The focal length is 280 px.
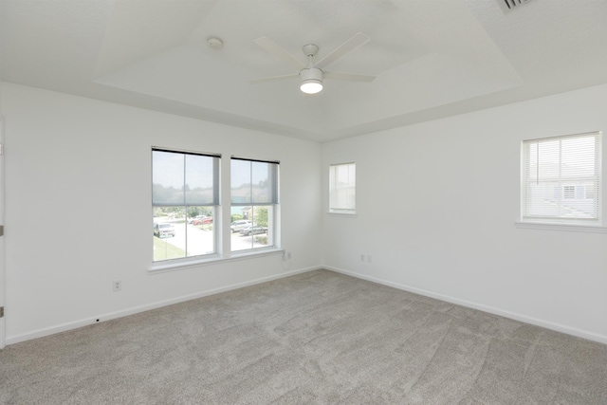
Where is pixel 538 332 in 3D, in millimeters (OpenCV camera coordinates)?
(2450, 1356, 2965)

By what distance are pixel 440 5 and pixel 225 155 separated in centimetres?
316

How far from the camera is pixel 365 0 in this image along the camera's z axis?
93.4 inches

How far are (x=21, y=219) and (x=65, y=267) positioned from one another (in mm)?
632

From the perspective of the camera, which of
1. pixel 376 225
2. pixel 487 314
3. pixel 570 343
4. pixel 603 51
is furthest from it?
pixel 376 225

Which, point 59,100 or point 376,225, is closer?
point 59,100

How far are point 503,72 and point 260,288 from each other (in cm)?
403

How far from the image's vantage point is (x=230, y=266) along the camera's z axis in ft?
14.3

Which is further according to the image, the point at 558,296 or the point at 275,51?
the point at 558,296

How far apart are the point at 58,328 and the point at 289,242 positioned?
321 centimetres

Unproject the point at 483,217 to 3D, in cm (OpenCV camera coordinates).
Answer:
(225, 19, 356)

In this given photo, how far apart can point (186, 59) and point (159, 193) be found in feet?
5.55

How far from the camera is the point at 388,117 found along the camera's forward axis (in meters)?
3.92

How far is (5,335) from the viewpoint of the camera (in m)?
2.69

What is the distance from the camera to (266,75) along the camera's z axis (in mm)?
3771

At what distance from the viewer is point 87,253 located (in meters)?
3.18

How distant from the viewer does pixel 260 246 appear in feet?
16.0

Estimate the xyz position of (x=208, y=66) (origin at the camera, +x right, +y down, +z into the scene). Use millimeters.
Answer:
(-1136, -1617, 3387)

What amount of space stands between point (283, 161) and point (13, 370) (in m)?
3.95

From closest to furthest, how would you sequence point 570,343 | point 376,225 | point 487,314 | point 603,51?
point 603,51 → point 570,343 → point 487,314 → point 376,225

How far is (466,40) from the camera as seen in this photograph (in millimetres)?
2543

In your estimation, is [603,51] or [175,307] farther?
[175,307]

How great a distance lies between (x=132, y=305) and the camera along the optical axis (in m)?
3.46
